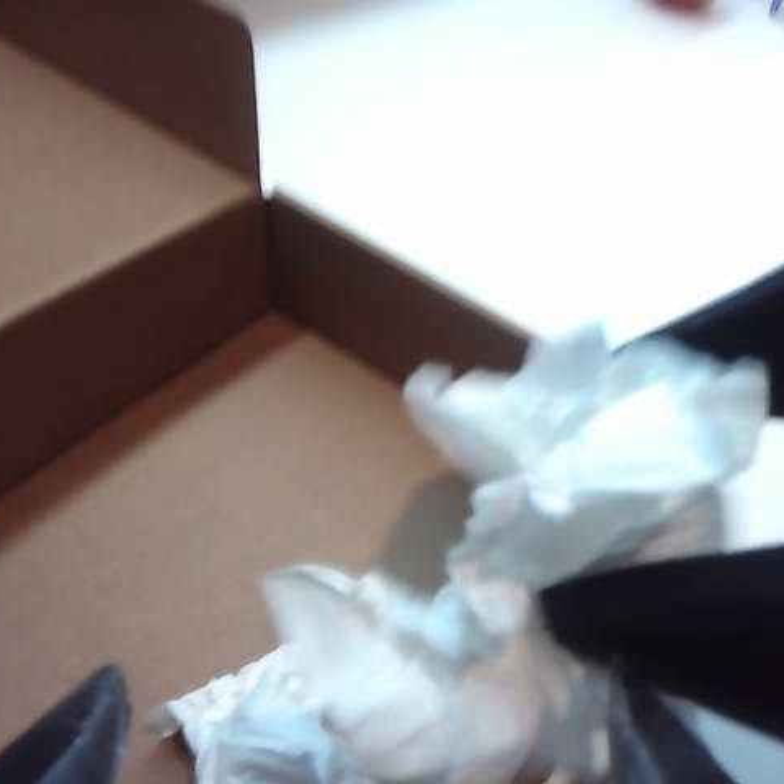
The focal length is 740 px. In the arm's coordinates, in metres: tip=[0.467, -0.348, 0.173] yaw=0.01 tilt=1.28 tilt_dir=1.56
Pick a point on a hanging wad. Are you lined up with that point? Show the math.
Hanging wad: at (605, 443)
Spot straight below the gripper: below the picture
Gap right in the picture ≈ 0.034 m
Gap up in the picture ≈ 0.039 m
Picture right, in the arm's axes = (cos(yaw), sin(yaw)) = (cos(0.01), sin(0.01)) = (1.000, 0.010)
Picture up, in the arm's axes = (-sin(yaw), cos(yaw)) = (-0.010, 1.000)
Move = gap right × picture right + gap up × picture up = 0.034 × (1.000, 0.010) + 0.039 × (-0.010, 1.000) = (0.034, 0.039) m
Goal = tip + move = (0.467, -0.348) + (0.034, 0.039) = (0.501, -0.309) m
Distance to move = √(0.034² + 0.039²) = 0.052 m
Lined up (within 0.02 m)? 0.052 ≥ 0.02, so no
